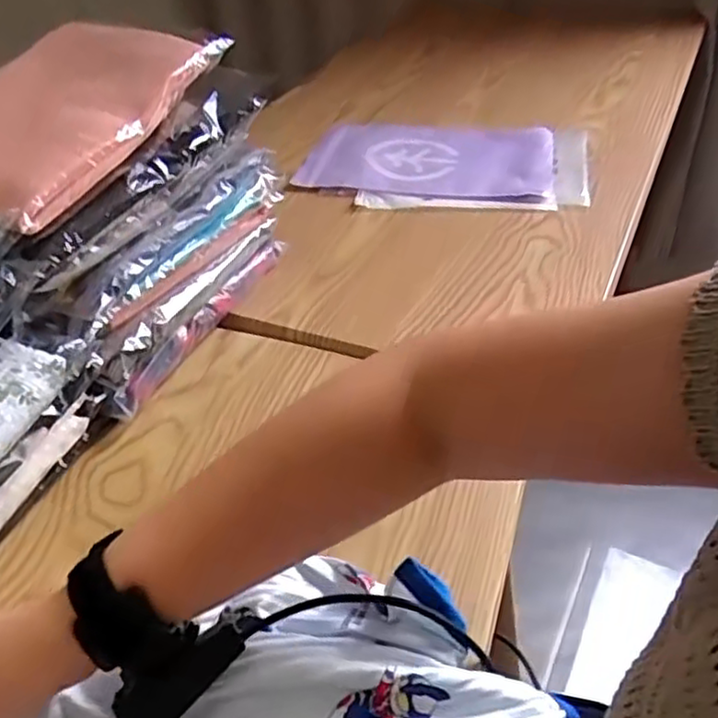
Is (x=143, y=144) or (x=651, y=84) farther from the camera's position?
(x=651, y=84)

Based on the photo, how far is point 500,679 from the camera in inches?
15.76

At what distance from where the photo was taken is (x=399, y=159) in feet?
3.078

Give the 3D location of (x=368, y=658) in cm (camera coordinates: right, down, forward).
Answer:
(0.5, 16.8, 39.4)

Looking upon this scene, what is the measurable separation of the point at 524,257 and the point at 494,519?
0.361 m

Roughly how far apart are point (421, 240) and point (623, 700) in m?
0.565

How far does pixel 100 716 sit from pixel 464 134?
84.2cm

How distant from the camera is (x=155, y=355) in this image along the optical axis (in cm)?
58.0

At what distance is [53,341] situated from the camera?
49.1cm

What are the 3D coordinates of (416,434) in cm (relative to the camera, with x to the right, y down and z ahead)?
(2.8, 3.7, 34.8)

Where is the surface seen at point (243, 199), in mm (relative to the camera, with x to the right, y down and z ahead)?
(-108, -149, 655)

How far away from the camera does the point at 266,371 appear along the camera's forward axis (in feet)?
2.051

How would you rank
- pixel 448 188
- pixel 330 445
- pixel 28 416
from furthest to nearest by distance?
pixel 448 188
pixel 28 416
pixel 330 445

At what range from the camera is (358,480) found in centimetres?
35.9

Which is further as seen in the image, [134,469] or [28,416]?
[134,469]

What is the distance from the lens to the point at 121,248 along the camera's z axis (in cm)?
54.7

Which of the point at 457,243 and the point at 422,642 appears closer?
the point at 422,642

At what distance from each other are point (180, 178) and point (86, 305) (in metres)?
0.140

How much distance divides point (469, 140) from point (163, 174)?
54.0 centimetres

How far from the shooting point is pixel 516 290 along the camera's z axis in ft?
2.309

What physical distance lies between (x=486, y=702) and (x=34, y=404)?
33.2 centimetres

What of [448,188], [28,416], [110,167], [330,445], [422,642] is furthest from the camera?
[448,188]

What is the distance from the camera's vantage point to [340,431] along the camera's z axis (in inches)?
13.70
